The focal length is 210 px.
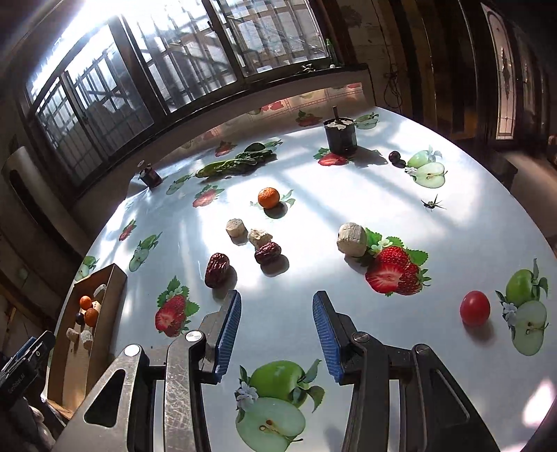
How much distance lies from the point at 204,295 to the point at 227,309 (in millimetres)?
163

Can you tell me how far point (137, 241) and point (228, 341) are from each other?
0.433m

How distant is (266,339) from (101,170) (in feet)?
6.434

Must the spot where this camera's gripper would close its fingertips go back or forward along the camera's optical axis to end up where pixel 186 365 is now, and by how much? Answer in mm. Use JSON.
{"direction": "back", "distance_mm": 69}

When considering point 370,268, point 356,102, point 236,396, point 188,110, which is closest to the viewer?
point 236,396

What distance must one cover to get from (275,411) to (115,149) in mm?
1963

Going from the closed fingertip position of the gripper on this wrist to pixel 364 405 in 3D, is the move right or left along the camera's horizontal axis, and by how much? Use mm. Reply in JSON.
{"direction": "right", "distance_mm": 24}

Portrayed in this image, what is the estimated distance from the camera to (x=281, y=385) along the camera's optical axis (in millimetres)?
151

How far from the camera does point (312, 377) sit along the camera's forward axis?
0.148 metres

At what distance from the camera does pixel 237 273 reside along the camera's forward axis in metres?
0.252

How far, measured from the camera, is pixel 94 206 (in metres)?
1.390

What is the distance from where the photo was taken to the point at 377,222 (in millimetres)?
234

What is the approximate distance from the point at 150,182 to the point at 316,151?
56.5cm

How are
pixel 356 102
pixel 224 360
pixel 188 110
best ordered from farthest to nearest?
pixel 188 110 > pixel 356 102 > pixel 224 360

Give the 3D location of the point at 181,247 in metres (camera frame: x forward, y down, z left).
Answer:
(0.327, 0.011, 0.152)

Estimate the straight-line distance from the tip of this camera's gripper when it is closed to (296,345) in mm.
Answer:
74

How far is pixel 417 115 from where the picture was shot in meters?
0.960

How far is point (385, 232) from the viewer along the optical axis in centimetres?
22.1

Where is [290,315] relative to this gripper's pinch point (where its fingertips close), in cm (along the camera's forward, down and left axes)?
(6.6, 3.6, -1.4)

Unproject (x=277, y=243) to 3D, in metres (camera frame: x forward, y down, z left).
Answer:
(0.266, 0.004, -0.003)

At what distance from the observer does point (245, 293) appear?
0.229 m

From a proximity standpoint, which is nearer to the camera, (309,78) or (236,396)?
(236,396)

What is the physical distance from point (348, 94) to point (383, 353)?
2.204 feet

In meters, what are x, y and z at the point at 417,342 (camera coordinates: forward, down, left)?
(0.134, 0.086, -0.119)

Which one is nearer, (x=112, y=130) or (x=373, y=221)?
(x=373, y=221)

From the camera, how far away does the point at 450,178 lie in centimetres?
21.7

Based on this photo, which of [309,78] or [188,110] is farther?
[188,110]
